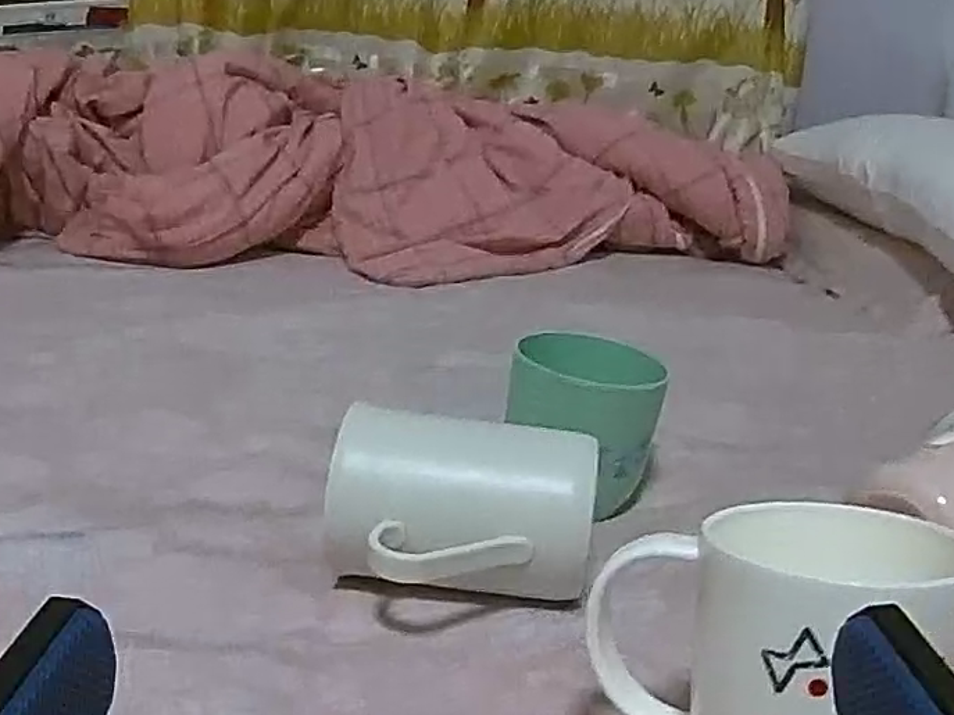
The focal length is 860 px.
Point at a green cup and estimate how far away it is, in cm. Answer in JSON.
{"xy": [567, 400], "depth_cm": 45.1}
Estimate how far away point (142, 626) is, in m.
0.313
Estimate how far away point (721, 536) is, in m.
0.221
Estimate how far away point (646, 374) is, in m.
0.502
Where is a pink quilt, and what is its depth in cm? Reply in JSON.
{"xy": [220, 156], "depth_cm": 108.2}
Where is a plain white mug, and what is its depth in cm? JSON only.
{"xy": [428, 500], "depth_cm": 34.7}
